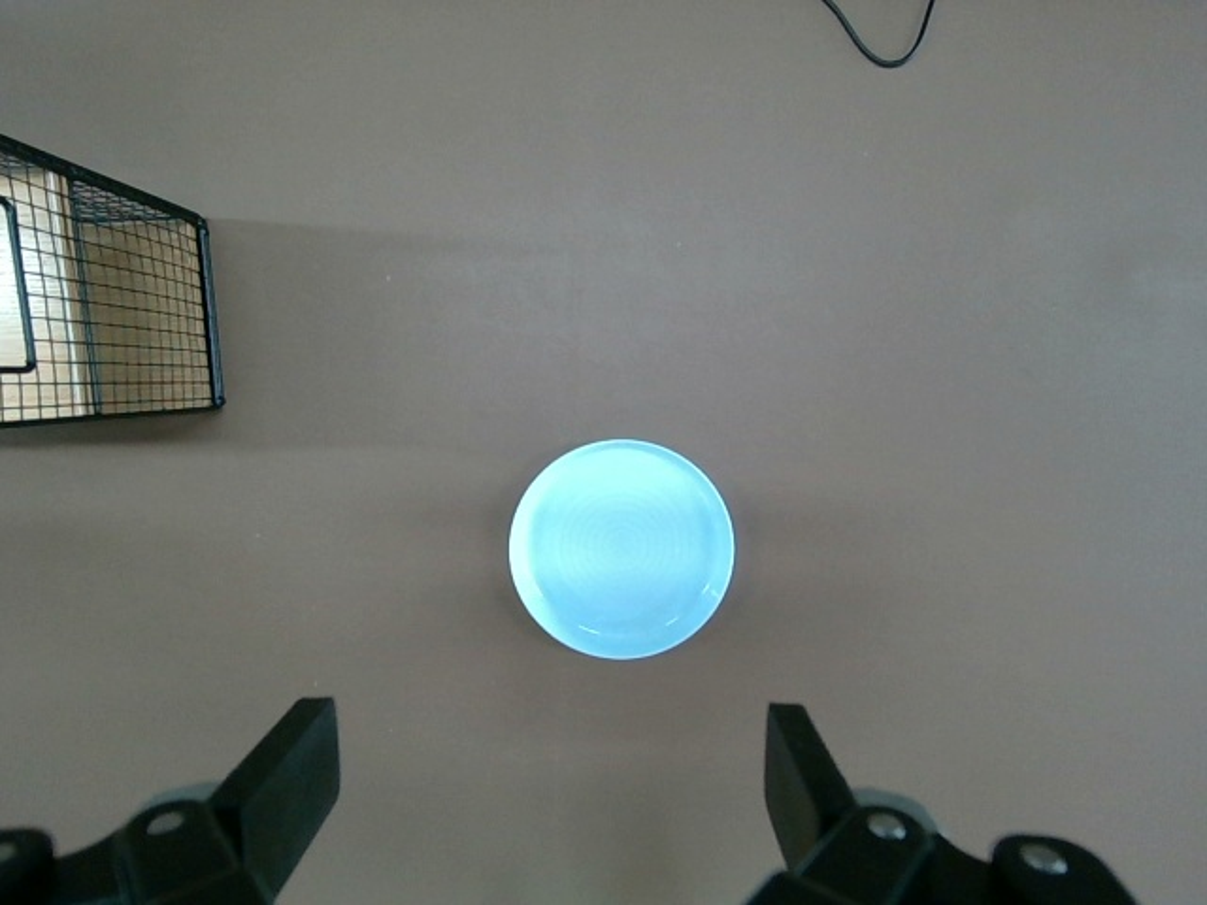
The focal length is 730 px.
What would you say the width of the pale blue plate is (cm)?
18.3 centimeters.
Estimate the distance between the camera and the pale blue plate. Report lengths in cm.
61.2 centimeters.
